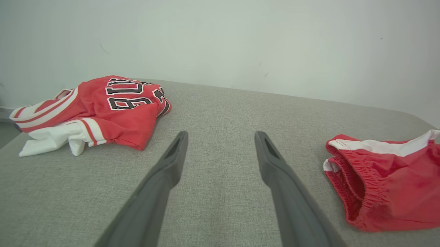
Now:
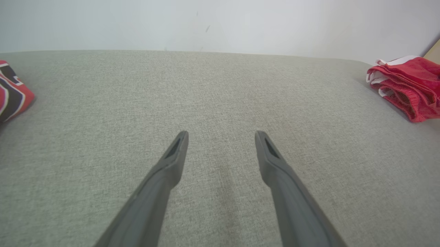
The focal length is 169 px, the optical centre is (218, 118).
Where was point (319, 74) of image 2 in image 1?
[358, 118]
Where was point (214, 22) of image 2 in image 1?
[271, 70]
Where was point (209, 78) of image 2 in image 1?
[269, 110]
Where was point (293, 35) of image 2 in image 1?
[339, 84]
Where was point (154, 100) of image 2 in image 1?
[235, 119]
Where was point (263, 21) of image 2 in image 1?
[312, 71]
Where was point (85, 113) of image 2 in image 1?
[200, 120]
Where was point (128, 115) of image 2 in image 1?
[223, 124]
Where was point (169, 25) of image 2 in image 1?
[237, 70]
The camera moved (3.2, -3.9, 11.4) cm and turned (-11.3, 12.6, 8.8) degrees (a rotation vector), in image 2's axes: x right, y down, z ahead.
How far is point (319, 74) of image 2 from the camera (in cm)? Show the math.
Same point in image 1: (358, 118)
Lens distortion: too large to triangulate
Estimated depth ≈ 33.9 cm
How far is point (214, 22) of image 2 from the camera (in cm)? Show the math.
Same point in image 1: (271, 70)
Lens distortion: small
Corrected for the turn = (271, 70) rotated by (11.3, -12.6, -8.8) degrees = (224, 29)
Parallax in x = 224 − 214 = 10 px
Pixels from centre = 224 − 218 = 6 px
Depth = (focal length × move right − pixels from centre × move ahead) / parallax = (169 × 3.2 − 6 × 11.4) / 10 = (540.8 − 68.4) / 10 = 472.4 / 10 = 47.2 cm
